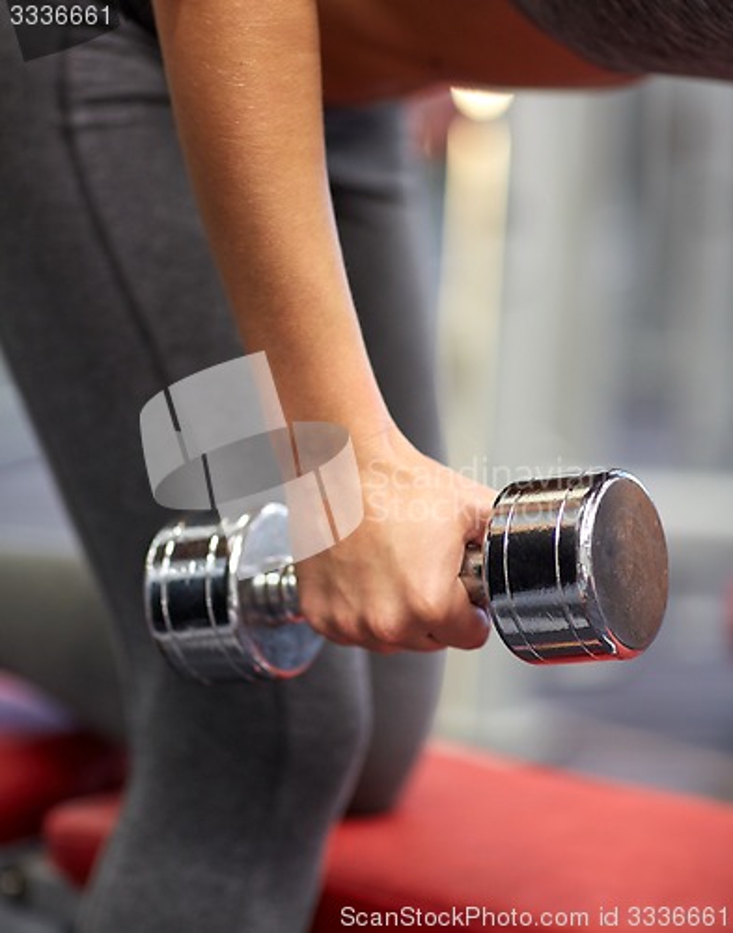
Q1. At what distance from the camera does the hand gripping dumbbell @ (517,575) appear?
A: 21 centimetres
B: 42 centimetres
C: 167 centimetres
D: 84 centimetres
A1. D

